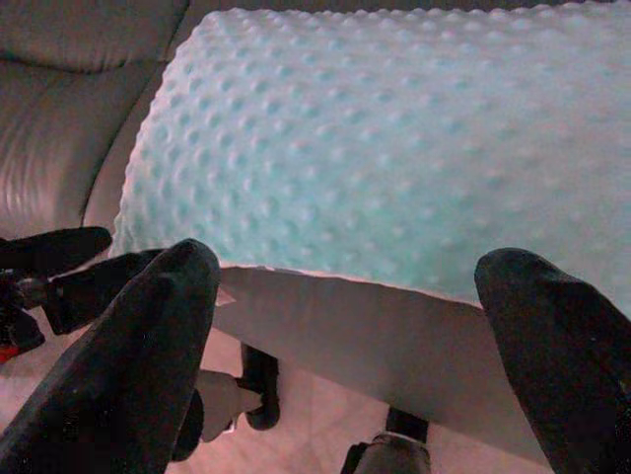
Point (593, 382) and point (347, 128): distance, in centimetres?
15.2
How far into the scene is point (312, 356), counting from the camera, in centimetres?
32.2
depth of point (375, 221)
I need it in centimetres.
18.3
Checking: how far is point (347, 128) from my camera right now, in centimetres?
19.1
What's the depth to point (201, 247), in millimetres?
96
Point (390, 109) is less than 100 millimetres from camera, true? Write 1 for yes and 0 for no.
0
